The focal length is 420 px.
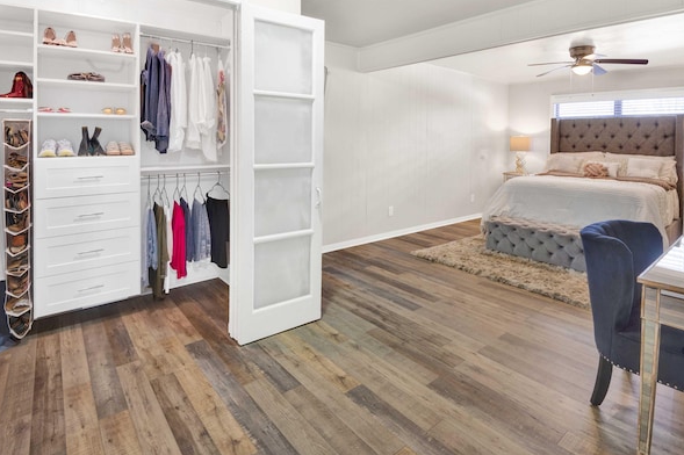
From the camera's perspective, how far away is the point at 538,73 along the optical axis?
21.0ft

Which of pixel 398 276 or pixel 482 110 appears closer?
pixel 398 276

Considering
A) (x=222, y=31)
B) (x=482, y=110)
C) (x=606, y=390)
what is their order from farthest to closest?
(x=482, y=110) → (x=222, y=31) → (x=606, y=390)

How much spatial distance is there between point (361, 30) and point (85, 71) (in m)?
2.58

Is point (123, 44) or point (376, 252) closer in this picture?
point (123, 44)

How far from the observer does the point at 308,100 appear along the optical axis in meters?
2.89

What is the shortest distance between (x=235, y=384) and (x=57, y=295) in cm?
157

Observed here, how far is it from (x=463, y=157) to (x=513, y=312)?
4.03 m

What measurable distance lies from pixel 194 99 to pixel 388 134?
2.85 m

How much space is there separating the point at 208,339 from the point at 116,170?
1.41 m

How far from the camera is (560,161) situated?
6.42m

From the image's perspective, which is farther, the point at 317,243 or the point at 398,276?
the point at 398,276

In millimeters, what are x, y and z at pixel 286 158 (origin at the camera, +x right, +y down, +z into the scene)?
(-378, -469, 2843)

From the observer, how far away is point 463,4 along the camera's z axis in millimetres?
3441

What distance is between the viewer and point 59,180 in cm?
284

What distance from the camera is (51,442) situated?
181 centimetres

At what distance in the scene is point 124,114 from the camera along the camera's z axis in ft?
10.6

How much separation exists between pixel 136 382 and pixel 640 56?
635 centimetres

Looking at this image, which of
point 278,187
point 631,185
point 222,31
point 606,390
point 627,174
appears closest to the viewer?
point 606,390

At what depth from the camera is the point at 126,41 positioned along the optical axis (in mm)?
3128

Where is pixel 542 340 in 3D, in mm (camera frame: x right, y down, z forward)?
(1332, 750, 2798)

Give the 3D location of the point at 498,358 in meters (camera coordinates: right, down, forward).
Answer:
(0.95, 0.79, 2.56)

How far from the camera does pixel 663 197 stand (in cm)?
475
